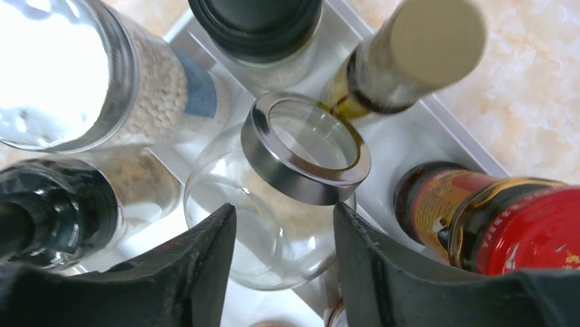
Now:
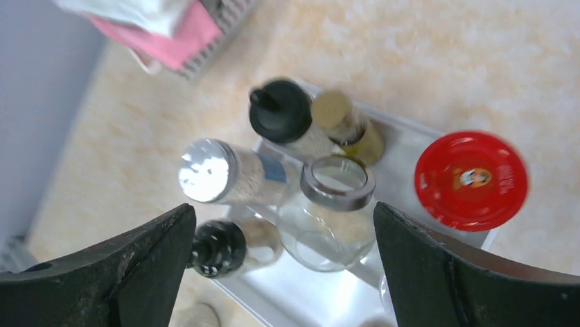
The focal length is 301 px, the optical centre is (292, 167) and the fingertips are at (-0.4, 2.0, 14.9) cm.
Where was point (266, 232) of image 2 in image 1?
[156, 177]
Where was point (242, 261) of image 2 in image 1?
[115, 226]
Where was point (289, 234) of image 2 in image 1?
[203, 208]
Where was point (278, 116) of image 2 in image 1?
[255, 6]
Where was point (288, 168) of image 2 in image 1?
[221, 92]
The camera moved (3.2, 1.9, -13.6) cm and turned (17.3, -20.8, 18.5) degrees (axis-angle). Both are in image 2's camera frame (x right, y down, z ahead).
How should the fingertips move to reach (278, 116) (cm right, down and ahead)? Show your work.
Match in image 1: (255, 6)
Lens distortion: small
With the camera's turn undone = (255, 6) rotated by (-17.3, 20.8, -18.5) degrees = (332, 110)
Shift in x = 332 - 278 = 54 px
Pixels from centre = 332 - 292 = 40 px
Depth = (focal length × move right - pixels from centre × move ahead) / shift = (301 × 3.2 - 40 × (-13.6)) / 54 = (963.2 - (-544)) / 54 = 1507.2 / 54 = 27.9 cm
Right of the camera = (x - centre x) × depth / focal length = (278 - 292) × 27.9 / 301 = -1.3 cm
Down from the camera = (y - centre y) × depth / focal length = (116 - 167) × 27.9 / 301 = -4.7 cm
From the fingertips = (right, down, depth) - fingertips = (-1.3, -4.7, 27.9) - (-0.4, 2.0, 14.9) = (-0.9, -6.7, 13.0) cm
Would closing now pinch that exact spot? no
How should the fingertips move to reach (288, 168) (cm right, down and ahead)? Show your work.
Match in image 1: (221, 92)
Lens distortion: small
With the camera's turn undone = (221, 92) rotated by (-17.3, 20.8, -18.5) degrees = (326, 192)
Shift in x = 326 - 288 = 38 px
Pixels from centre = 326 - 292 = 34 px
Depth = (focal length × move right - pixels from centre × move ahead) / shift = (301 × 3.2 - 34 × (-13.6)) / 38 = (963.2 - (-462.4)) / 38 = 1425.6 / 38 = 37.5 cm
Right of the camera = (x - centre x) × depth / focal length = (288 - 292) × 37.5 / 301 = -0.5 cm
Down from the camera = (y - centre y) × depth / focal length = (168 - 167) × 37.5 / 301 = 0.1 cm
From the fingertips = (right, down, depth) - fingertips = (-0.5, 0.1, 37.5) - (-0.4, 2.0, 14.9) = (-0.1, -1.9, 22.6) cm
Would closing now pinch that exact spot? no
